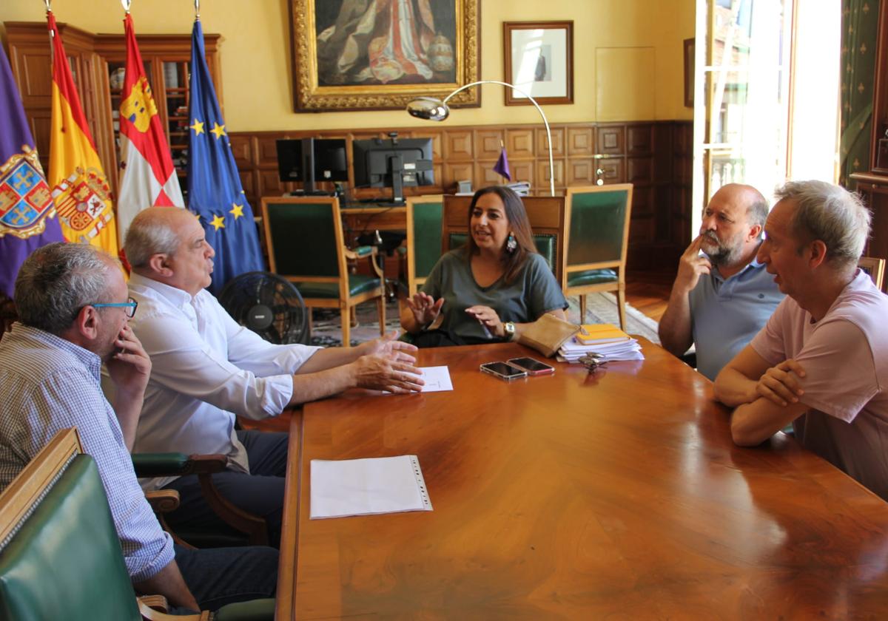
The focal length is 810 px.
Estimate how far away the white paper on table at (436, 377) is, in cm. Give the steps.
Opposite edges: (422, 379), (451, 379)
Real span across the line of sight ≈ 8.2 cm
Span in pixels = 451 - 422 = 29 px
Distance from the camera = focal length × real span / span in pixels = 810 × 8.2 / 29 = 229.0 cm
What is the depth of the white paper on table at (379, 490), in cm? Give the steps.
Opposite edges: (309, 490), (425, 484)
Real span across the line of sight ≈ 22.5 cm
Span in pixels = √((425 - 309)² + (490 - 484)²) = 116 px
Distance from the camera = focal length × real span / span in pixels = 810 × 22.5 / 116 = 157.1 cm
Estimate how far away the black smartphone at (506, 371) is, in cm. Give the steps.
Opposite edges: (484, 363), (521, 378)
Real span across the line of sight ≈ 11.5 cm
Span in pixels = √((521 - 484)² + (378 - 363)²) = 40 px
Distance from the camera = focal length × real span / span in pixels = 810 × 11.5 / 40 = 232.9 cm
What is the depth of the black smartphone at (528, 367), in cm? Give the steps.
Opposite edges: (511, 358), (550, 374)
Real span across the line of sight ≈ 12.3 cm
Span in pixels = √((550 - 511)² + (374 - 358)²) = 42 px
Distance from the camera = focal length × real span / span in pixels = 810 × 12.3 / 42 = 237.2 cm
